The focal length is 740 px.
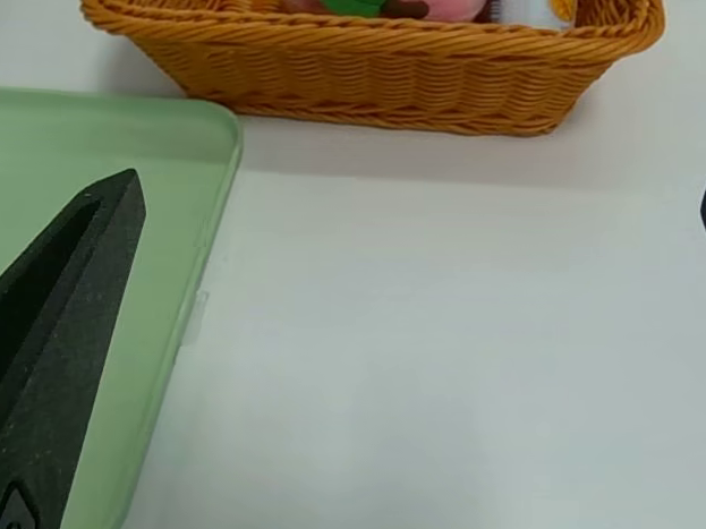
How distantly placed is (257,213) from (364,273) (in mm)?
69

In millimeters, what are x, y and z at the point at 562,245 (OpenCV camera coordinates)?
(107, -10, 374)

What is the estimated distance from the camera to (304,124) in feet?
1.43

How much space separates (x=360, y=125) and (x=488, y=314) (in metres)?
0.15

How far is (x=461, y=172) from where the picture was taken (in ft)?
1.34

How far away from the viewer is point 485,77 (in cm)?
37.0

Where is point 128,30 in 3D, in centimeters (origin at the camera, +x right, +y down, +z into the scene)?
(-10.9, -11.4, 35.3)

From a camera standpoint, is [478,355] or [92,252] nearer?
[92,252]

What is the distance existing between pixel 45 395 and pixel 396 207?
12.32 inches

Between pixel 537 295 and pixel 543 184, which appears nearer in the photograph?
pixel 537 295

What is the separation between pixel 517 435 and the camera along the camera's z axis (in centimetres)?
30.7

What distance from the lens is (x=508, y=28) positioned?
0.34 metres

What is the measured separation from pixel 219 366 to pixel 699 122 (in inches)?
12.33

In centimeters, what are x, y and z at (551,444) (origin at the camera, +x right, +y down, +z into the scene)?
(8.1, 7.3, 30.4)

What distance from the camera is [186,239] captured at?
1.231 feet

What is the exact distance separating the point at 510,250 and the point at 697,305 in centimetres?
9.1

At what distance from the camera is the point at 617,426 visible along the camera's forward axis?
0.31 metres

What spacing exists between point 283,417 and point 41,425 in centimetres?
23.1

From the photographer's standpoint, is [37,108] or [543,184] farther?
[37,108]

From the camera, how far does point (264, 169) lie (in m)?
0.41

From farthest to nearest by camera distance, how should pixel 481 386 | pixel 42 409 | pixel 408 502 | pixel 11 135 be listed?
1. pixel 11 135
2. pixel 481 386
3. pixel 408 502
4. pixel 42 409

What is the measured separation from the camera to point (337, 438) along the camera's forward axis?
306 mm

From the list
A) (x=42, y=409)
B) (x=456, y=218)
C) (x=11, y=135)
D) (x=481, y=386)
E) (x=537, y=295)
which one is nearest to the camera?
(x=42, y=409)
